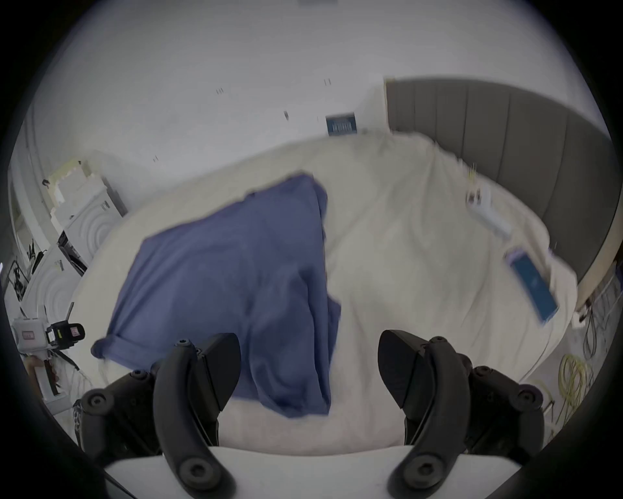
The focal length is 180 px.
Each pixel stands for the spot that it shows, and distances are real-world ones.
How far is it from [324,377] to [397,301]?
134 millimetres

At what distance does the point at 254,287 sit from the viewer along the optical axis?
28.5 centimetres

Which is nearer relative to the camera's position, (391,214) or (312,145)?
(391,214)

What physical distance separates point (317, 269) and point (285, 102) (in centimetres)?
104.5

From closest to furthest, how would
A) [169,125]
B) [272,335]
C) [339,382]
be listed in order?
1. [339,382]
2. [272,335]
3. [169,125]

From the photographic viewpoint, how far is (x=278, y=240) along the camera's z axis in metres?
0.34

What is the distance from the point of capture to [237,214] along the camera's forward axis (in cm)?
42.7

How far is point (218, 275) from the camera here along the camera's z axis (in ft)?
1.04

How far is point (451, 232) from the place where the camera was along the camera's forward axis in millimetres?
274

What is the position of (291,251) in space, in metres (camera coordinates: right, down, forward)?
(-0.034, 0.003, 0.312)

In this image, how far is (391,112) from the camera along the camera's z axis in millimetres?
754

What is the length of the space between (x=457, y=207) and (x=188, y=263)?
596mm

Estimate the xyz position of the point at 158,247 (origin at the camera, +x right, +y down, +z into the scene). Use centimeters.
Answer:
(-45.9, -0.9, 42.9)

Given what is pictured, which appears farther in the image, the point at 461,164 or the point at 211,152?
the point at 211,152

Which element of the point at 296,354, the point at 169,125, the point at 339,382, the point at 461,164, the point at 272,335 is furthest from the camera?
the point at 169,125

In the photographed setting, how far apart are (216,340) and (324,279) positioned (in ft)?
0.68

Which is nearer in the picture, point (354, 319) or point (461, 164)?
point (354, 319)

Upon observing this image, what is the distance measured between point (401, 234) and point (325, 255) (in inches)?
5.41

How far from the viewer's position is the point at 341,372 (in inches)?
7.09

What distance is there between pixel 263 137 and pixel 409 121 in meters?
0.81

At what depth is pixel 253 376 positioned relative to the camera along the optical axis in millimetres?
179

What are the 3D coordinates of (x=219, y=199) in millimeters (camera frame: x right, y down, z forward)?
(-310, -170, 553)

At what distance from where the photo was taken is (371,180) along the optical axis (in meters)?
0.43
